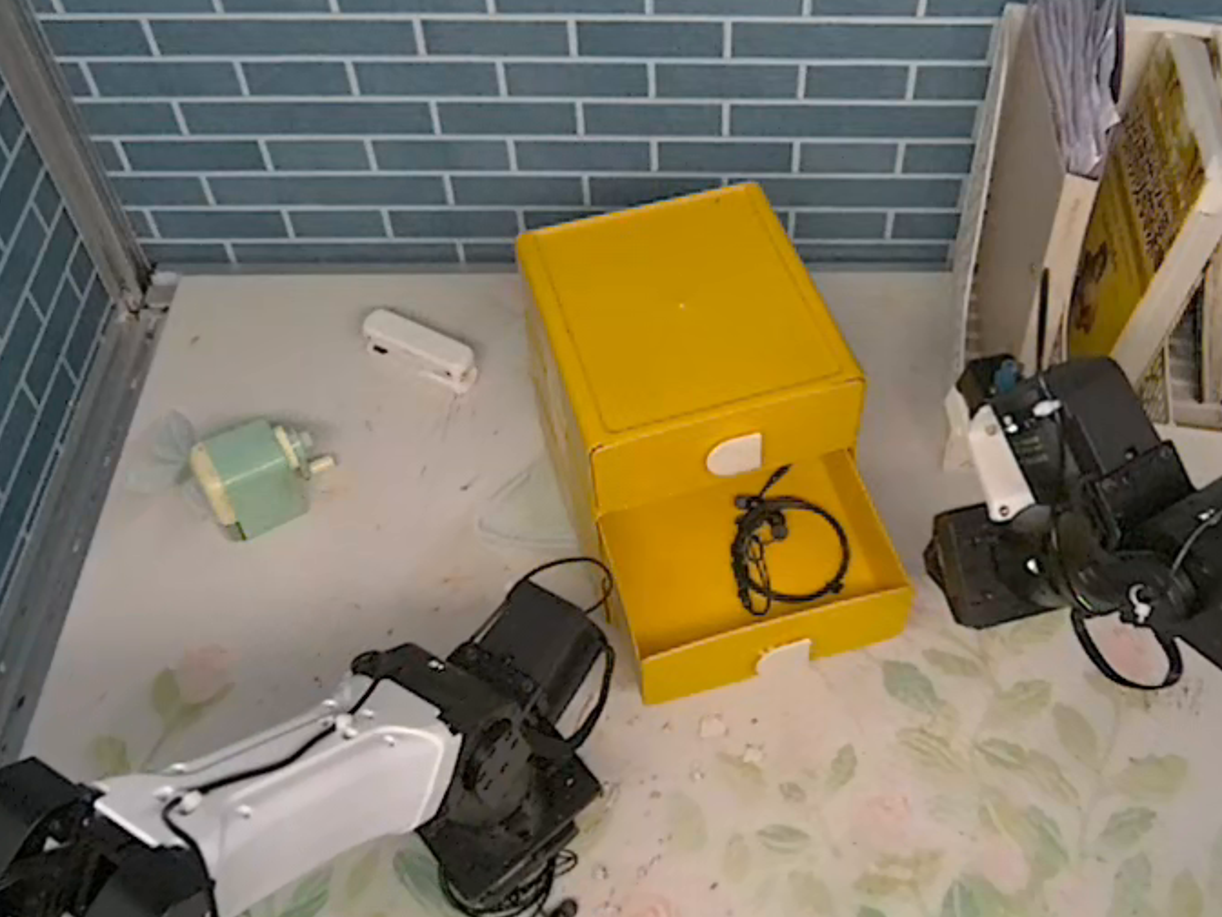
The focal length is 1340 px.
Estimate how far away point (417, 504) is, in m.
1.08
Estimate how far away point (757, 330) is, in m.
0.90
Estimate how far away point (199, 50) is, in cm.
108.8
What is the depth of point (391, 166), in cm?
118.3
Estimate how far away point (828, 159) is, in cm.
117.8
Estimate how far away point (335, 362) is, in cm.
117.4
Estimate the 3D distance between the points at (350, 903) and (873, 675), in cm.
39.0
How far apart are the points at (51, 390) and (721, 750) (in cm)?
65.8
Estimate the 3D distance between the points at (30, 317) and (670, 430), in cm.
61.2
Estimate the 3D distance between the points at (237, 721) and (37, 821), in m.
0.52
